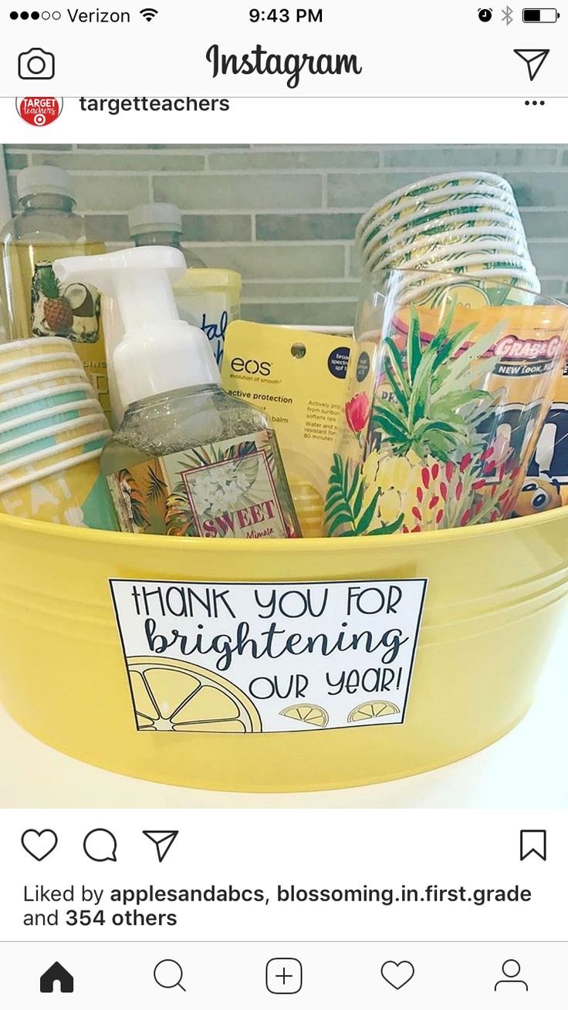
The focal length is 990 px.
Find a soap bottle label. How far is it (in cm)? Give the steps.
Location: (204, 492)
Edge pixels: (113, 498), (277, 488)
Span in pixels = sqrt((277 - 113)**2 + (498 - 488)**2) = 164 px
Real span ~ 7.3 cm
Distance from the camera = focal length * real span / span in pixels = 990 * 7.3 / 164 = 44.1 cm
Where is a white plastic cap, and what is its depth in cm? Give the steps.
Location: (147, 320)
Edge pixels: (110, 254), (183, 387)
Span in pixels = sqrt((183 - 110)**2 + (387 - 254)**2) = 152 px
Real span ~ 7.0 cm
Distance from the camera = focal length * real span / span in pixels = 990 * 7.0 / 152 = 45.6 cm
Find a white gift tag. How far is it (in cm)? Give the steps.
Location: (268, 654)
Edge pixels: (126, 654), (414, 651)
Span in pixels = sqrt((414 - 126)**2 + (654 - 651)**2) = 288 px
Real span ~ 12.1 cm
Distance from the camera = focal length * real span / span in pixels = 990 * 12.1 / 288 = 41.6 cm
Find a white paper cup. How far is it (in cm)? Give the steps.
Location: (456, 258)
Edge pixels: (369, 261), (526, 257)
Span in pixels = sqrt((526 - 369)**2 + (261 - 257)**2) = 157 px
Real span ~ 7.7 cm
Distance from the camera = focal length * real span / span in pixels = 990 * 7.7 / 157 = 48.6 cm
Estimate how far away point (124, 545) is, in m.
0.390
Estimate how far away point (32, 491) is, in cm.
44.2
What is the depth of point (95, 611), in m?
0.415
